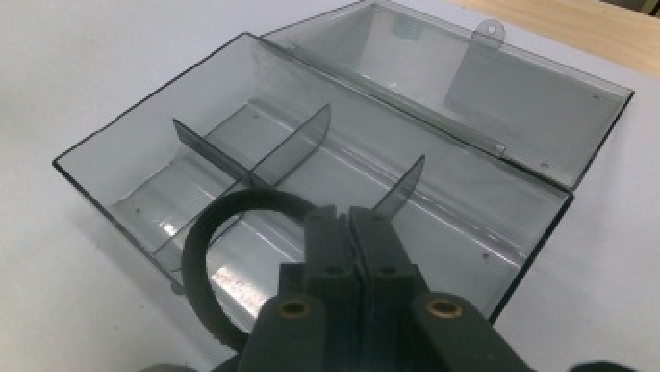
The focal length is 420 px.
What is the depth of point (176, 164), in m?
0.235
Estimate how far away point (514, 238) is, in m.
0.191
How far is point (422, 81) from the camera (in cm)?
25.8
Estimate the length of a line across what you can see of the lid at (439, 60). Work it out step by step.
Actual span ≈ 19.4 cm
Edges: (338, 10), (601, 141)
Span in pixels = √((601 - 338)² + (141 - 10)²) = 294 px
